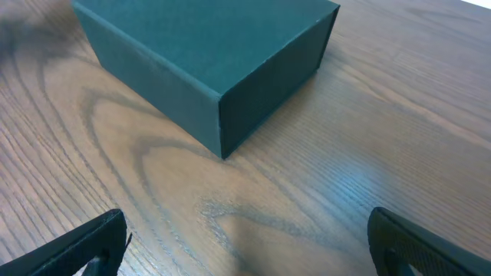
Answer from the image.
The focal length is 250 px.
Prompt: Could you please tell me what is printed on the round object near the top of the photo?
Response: It's rectangular, with no visible print

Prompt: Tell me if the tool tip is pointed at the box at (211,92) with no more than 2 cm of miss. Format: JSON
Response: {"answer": false}

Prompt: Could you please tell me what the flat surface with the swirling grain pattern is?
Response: A wooden tabletop

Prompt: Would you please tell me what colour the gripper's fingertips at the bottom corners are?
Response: Black

